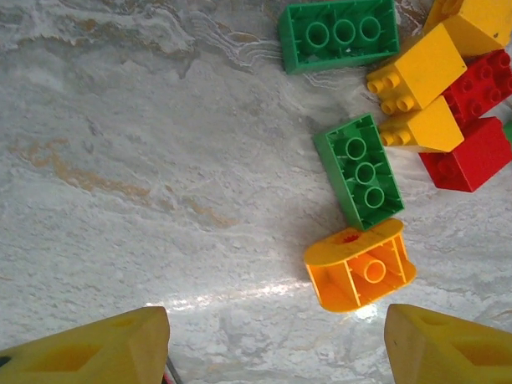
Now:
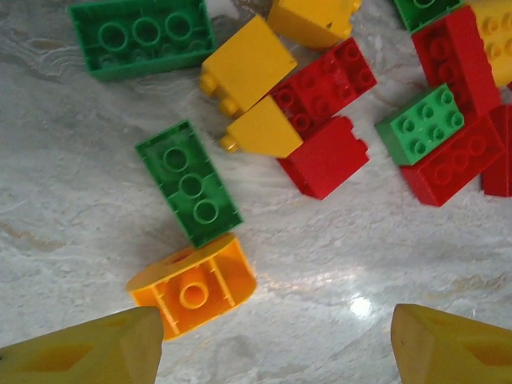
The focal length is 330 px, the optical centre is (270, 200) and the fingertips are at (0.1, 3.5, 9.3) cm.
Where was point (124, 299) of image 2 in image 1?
[282, 276]
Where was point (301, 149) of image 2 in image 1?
[462, 145]
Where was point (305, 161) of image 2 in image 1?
[464, 157]
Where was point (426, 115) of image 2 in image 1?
out of view
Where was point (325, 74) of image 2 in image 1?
[480, 79]
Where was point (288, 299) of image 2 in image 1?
[415, 283]
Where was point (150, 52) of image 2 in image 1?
[338, 50]
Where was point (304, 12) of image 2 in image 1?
[478, 22]
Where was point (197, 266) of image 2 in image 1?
[382, 244]
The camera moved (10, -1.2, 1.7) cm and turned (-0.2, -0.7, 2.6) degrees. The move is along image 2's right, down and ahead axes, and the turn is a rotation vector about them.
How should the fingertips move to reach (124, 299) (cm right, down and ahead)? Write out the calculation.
Same point in image 1: (282, 276)
Lens distortion: small
With the camera's turn undone = (282, 276) rotated by (0.2, 0.7, -2.6) degrees = (289, 274)
Disparity in x = 289 - 124 = 165 px
Pixels from centre = 289 - 270 = 19 px
Depth = (focal length · move right - pixels from centre · move ahead) / disparity = (330 · 10 - 19 · 1.7) / 165 = (3300 - 32.3) / 165 = 3267.7 / 165 = 19.8 cm
Right of the camera ≈ -8.9 cm
Down from the camera ≈ 6.0 cm
From the fingertips = (right, down, depth) - fingertips = (-8.9, 6.0, 19.8) - (0.1, 3.5, 9.3) = (-9.0, 2.5, 10.5) cm
Would closing now pinch that exact spot? no
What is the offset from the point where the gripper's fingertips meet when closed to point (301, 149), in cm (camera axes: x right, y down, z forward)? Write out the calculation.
Same point in image 1: (462, 145)
Lens distortion: small
With the camera's turn undone = (462, 145) rotated by (0.2, 0.7, -2.6) degrees = (465, 135)
Disparity in x = 465 - 301 = 164 px
Pixels from centre = 465 - 270 = 195 px
Depth = (focal length · move right - pixels from centre · move ahead) / disparity = (330 · 10 - 195 · 1.7) / 164 = (3300 - 331.5) / 164 = 2968.5 / 164 = 18.1 cm
Right of the camera = (x - centre x) · depth / focal length = (301 - 270) · 18.1 / 330 = 1.7 cm
Down from the camera = (y - centre y) · depth / focal length = (149 - 200) · 18.1 / 330 = -2.8 cm
From the fingertips = (right, down, depth) - fingertips = (1.7, -2.8, 18.1) - (0.1, 3.5, 9.3) = (1.6, -6.3, 8.8) cm
Would closing now pinch that exact spot? no
